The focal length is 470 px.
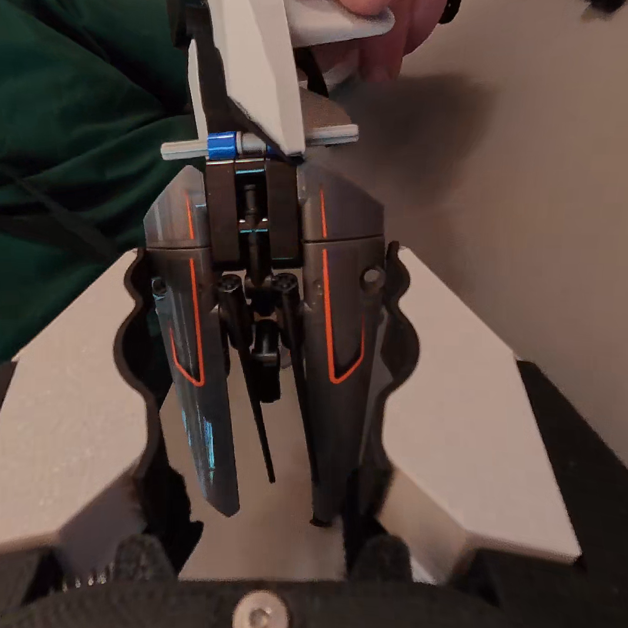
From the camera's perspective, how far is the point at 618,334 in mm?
139

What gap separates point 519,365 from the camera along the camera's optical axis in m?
0.094

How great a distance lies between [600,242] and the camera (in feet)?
0.510

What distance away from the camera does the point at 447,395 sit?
86 millimetres

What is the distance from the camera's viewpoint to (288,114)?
11.8 centimetres

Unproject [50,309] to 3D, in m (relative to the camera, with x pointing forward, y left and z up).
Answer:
(0.319, 0.189, 0.004)

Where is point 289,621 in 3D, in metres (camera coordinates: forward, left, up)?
(0.052, 0.003, -0.033)

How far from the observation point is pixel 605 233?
0.156 m

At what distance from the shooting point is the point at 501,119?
0.215m

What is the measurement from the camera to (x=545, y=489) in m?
0.072

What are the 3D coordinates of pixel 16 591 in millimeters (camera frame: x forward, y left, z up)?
(53, 35, -32)

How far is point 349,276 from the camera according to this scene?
13.1cm
